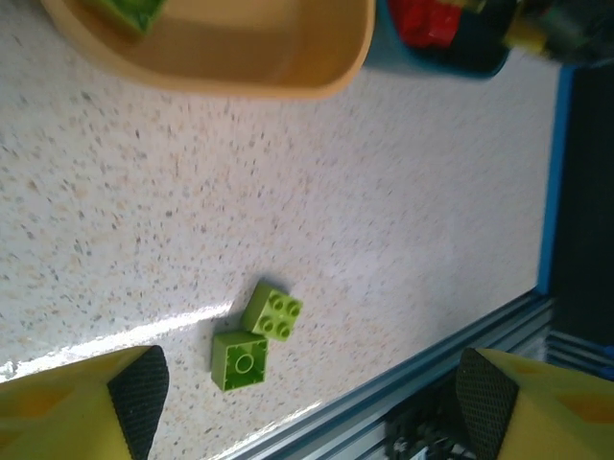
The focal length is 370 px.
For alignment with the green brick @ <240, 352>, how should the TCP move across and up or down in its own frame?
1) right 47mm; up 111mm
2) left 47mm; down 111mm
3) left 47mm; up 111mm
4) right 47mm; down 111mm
2) left 47mm; down 111mm
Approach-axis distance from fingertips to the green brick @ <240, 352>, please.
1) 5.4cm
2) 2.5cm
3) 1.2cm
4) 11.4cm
4) 11.4cm
